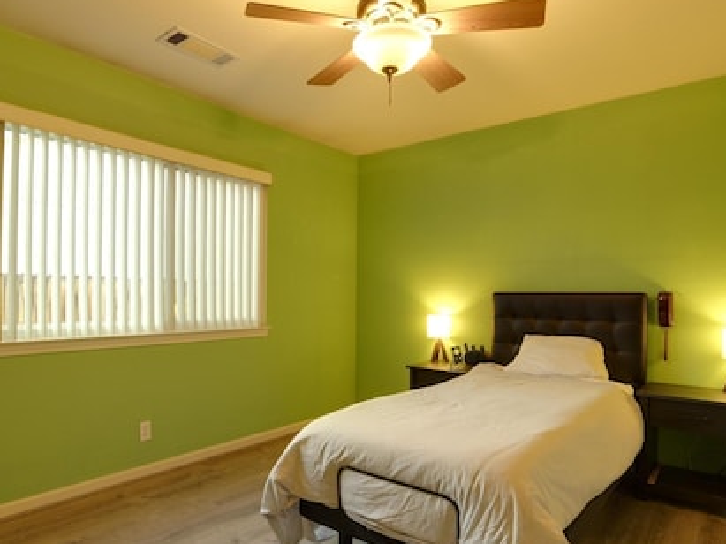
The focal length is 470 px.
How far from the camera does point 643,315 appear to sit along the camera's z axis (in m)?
3.19

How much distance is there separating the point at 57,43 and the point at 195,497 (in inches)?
110

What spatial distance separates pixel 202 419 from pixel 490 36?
10.4 feet

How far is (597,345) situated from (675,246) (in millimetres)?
850

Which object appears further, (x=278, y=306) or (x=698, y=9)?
(x=278, y=306)

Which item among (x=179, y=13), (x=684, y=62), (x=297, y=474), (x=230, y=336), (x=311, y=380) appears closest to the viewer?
(x=297, y=474)

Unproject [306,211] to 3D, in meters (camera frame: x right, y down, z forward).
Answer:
(-0.52, -0.55, 4.38)

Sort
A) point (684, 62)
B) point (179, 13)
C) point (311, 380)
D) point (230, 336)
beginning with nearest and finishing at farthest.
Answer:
point (179, 13) < point (684, 62) < point (230, 336) < point (311, 380)

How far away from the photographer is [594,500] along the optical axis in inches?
80.6

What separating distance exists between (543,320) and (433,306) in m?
1.06

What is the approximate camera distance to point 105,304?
9.91ft

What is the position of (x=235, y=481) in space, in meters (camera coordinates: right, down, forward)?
(-0.84, 1.40, 3.07)

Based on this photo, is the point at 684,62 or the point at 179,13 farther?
the point at 684,62

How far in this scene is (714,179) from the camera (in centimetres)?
309

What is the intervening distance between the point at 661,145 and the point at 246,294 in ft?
10.6

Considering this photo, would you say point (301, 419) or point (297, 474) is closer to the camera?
point (297, 474)

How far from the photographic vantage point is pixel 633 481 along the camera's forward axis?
2.86m

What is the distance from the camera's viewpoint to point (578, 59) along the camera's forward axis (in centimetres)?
286

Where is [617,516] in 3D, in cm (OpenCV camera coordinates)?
(145, 140, 261)

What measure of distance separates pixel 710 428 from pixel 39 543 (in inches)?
142

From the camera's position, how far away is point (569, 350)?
10.4 ft

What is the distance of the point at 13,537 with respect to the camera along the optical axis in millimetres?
2322

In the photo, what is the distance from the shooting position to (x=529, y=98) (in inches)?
136
